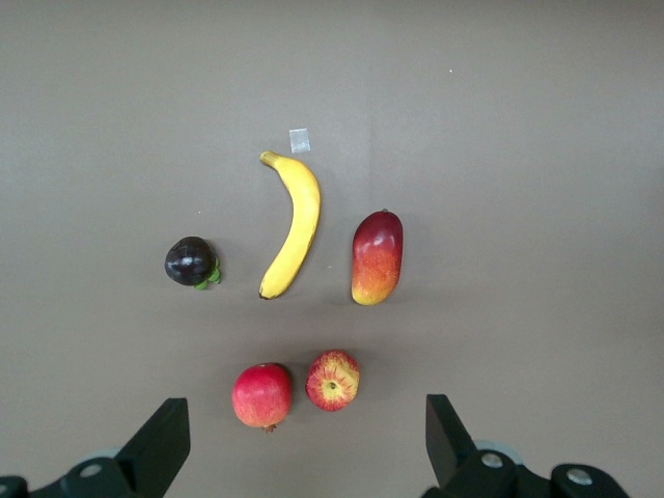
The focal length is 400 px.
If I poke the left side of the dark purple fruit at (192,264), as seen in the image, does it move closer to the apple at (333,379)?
yes

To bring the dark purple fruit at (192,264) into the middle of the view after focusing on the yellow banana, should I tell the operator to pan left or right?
left

